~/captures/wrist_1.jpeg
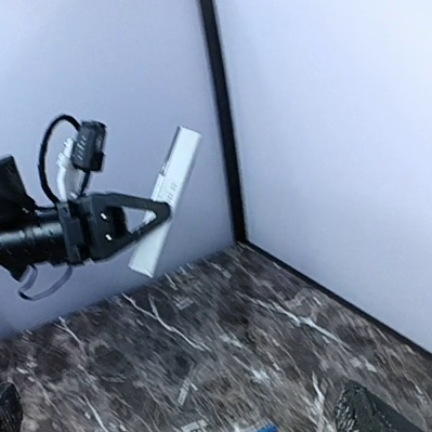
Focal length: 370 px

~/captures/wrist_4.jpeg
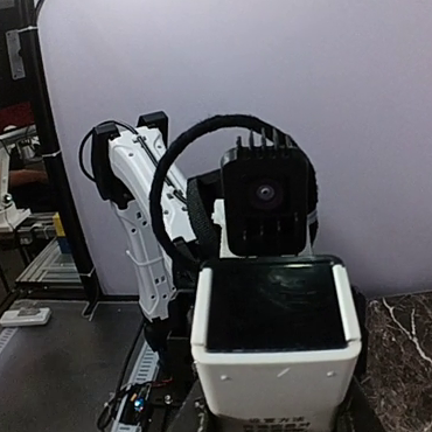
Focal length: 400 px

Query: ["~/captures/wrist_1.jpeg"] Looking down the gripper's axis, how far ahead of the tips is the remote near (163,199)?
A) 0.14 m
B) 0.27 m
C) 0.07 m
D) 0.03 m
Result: B
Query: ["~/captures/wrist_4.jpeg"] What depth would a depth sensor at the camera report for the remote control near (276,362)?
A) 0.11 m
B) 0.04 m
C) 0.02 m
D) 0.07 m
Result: D
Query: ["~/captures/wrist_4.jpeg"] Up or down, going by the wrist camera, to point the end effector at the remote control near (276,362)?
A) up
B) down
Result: A
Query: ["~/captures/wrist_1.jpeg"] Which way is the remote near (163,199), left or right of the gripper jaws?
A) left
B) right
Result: A
